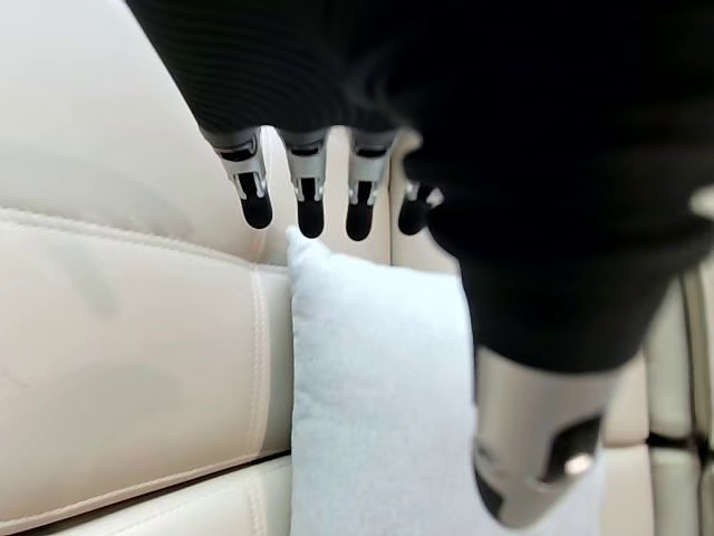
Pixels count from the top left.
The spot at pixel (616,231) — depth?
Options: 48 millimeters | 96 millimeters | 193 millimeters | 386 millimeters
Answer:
48 millimeters
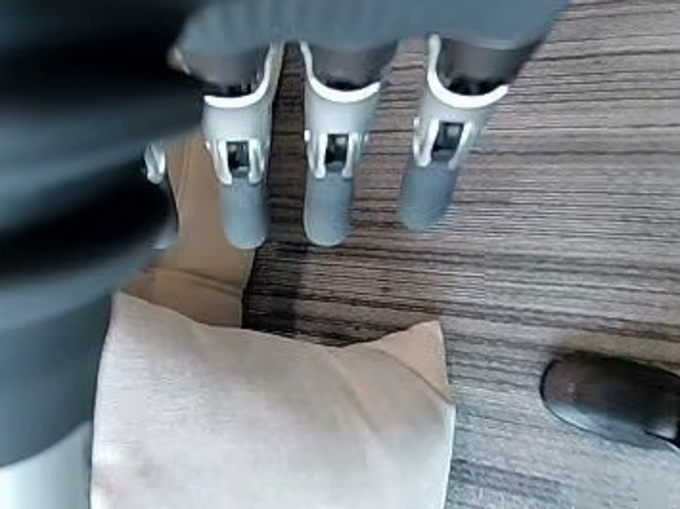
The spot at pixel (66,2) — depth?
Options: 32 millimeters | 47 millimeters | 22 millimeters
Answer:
47 millimeters
